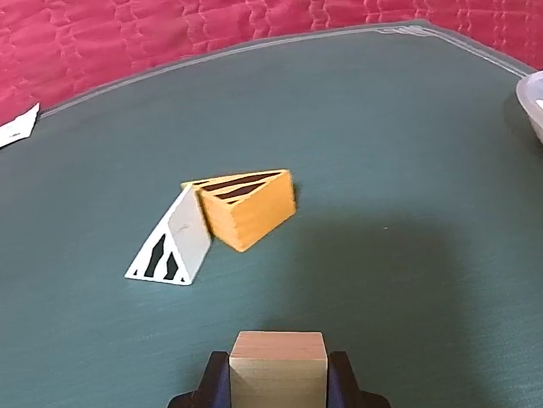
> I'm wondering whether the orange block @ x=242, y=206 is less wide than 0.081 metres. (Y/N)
Y
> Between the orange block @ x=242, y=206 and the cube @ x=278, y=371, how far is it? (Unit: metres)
0.096 metres
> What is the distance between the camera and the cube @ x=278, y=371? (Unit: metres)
0.111 metres
